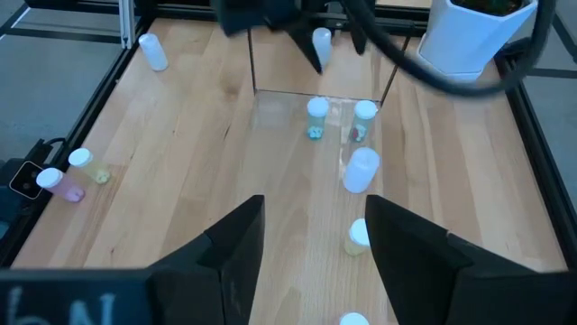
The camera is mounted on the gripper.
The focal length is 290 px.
the pink bottle lateral position vs fingertips ... 315 mm to the left
viewer distance to the pink bottle ... 371 mm
